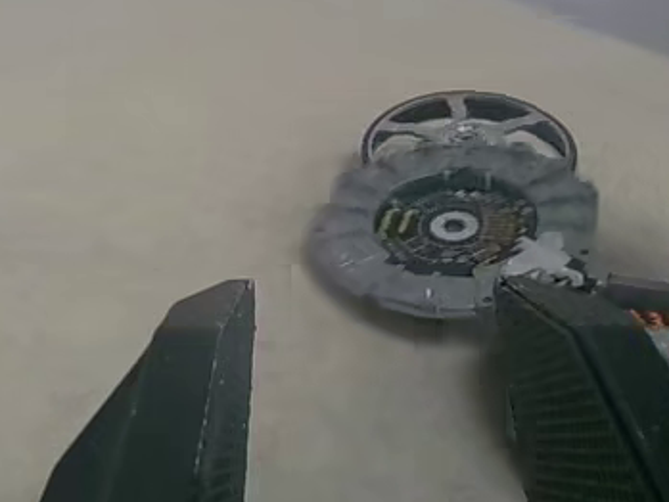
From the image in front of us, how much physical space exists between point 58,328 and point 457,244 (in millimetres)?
124

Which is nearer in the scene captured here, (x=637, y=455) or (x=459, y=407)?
(x=637, y=455)

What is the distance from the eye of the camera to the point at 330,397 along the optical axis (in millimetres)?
197

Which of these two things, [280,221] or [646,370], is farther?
[280,221]

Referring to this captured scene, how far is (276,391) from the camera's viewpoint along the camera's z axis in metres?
0.195

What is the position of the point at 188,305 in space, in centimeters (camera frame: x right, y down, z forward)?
(-1.7, 0.6, 8.9)

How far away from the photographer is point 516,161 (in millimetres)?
272

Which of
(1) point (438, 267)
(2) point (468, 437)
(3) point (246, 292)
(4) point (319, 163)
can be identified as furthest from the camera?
(4) point (319, 163)

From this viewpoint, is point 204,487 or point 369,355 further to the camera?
point 369,355

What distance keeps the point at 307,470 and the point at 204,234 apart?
103mm

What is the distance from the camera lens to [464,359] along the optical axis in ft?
0.734

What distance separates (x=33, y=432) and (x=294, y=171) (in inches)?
6.55

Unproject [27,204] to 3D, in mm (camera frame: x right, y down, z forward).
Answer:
(-103, -16, 247)

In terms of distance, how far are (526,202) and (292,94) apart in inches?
6.39

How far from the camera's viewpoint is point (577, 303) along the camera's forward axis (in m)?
0.089

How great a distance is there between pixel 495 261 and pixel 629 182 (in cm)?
15.5

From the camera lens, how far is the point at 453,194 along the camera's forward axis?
0.269m

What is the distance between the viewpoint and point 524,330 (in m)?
0.094

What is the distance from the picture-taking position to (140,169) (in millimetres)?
284

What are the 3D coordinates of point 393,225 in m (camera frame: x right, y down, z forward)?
(0.020, -0.009, 0.256)

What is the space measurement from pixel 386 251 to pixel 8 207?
0.408 ft

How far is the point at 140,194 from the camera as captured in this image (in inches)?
10.56

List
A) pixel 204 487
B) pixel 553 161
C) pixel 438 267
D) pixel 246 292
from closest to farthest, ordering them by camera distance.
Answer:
pixel 204 487 < pixel 246 292 < pixel 438 267 < pixel 553 161
